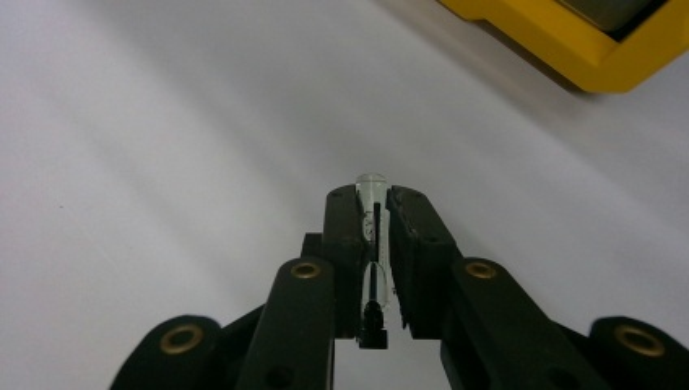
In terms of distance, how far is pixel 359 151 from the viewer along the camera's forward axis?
0.164 meters

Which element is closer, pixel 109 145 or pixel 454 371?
pixel 454 371

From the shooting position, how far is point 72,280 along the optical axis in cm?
14.9

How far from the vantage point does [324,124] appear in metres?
0.168

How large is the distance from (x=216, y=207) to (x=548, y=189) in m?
0.149

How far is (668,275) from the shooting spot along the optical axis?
0.487 feet

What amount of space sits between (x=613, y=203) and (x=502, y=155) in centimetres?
5.2

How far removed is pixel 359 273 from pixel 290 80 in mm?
128

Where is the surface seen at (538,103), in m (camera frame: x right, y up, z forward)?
(0.094, 0.044, 0.170)

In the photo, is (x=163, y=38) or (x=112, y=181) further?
(x=163, y=38)

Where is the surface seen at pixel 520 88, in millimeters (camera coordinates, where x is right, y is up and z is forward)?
(87, 52, 172)

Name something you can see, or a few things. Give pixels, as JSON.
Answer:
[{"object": "small clear glass tube", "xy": [371, 213]}]

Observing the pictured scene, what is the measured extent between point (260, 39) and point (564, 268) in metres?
0.179

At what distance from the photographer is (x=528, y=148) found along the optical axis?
0.164 metres

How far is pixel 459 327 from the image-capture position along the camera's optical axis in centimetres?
6.7

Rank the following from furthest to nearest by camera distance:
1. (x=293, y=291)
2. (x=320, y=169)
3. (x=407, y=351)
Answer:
1. (x=320, y=169)
2. (x=407, y=351)
3. (x=293, y=291)

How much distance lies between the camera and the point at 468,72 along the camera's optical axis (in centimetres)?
17.5

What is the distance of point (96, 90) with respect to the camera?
0.569ft
